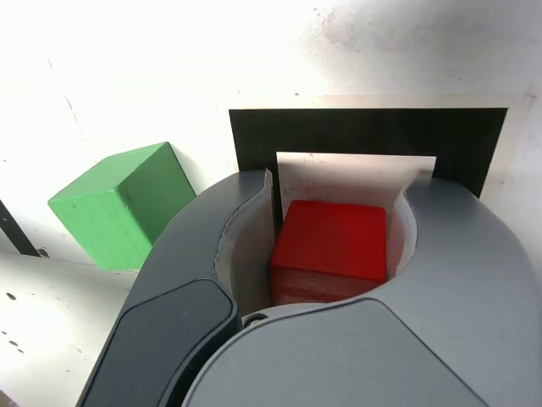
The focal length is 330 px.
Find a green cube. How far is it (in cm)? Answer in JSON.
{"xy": [124, 204], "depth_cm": 12.3}
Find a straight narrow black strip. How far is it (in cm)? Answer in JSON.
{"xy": [18, 230], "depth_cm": 22.8}
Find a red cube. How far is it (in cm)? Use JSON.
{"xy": [334, 247], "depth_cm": 12.3}
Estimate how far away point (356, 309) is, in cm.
6.1
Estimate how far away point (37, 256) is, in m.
0.243
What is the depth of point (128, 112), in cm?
14.7
